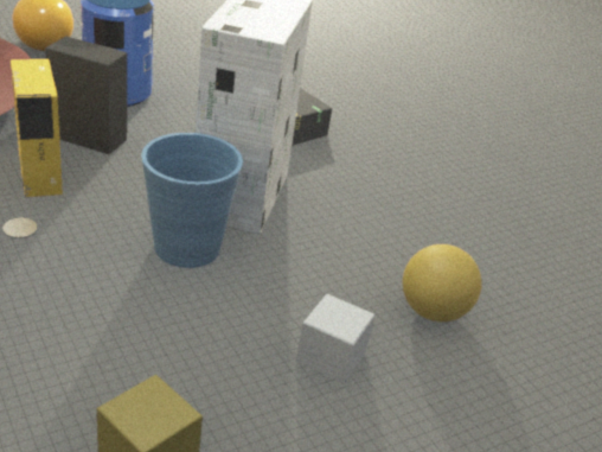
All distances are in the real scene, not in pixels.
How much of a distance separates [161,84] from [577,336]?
49.6cm

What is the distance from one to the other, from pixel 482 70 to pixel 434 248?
0.494m

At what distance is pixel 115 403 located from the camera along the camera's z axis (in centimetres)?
43.0

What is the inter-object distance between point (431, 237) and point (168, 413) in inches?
12.78

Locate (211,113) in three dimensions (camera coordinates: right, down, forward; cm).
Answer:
(-6.7, -8.4, 59.9)

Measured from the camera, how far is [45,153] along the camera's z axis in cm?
63.2

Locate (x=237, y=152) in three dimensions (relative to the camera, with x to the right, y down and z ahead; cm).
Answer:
(-4.7, -5.4, 59.1)

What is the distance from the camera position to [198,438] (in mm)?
441

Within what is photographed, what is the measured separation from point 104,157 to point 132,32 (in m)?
0.127

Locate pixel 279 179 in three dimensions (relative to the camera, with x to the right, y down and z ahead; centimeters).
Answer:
(-1.9, -4.0, 68.5)

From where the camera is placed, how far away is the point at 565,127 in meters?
0.897

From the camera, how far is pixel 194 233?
57.9 cm

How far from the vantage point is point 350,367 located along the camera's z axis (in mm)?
520

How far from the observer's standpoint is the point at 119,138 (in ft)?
2.392

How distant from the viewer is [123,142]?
743 mm

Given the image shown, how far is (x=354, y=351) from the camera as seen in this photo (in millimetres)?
515
